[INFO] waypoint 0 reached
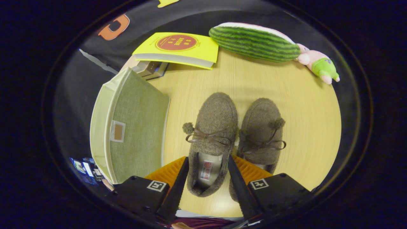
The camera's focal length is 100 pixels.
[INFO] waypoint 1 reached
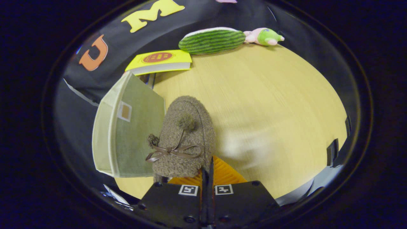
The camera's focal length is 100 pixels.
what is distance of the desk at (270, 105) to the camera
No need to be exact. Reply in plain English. It's 9 inches away.
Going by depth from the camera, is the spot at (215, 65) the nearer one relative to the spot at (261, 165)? No
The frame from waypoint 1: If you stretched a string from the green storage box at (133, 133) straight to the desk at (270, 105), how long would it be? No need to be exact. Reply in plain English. That's roughly 12 inches.
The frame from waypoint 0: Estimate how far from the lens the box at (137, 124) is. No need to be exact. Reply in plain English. It's 7 inches away.
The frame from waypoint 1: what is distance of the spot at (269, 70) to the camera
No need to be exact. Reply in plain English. 10 inches.
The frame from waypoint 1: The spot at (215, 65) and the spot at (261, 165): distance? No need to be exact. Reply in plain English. They're about 15 inches apart.
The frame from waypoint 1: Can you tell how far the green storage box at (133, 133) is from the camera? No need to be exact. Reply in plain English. That's 6 inches.
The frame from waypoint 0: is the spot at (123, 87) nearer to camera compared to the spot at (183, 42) Yes
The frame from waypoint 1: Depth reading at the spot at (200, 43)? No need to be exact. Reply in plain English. Close to 12 inches.
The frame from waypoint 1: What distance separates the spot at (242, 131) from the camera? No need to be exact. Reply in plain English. The depth is 8 inches.
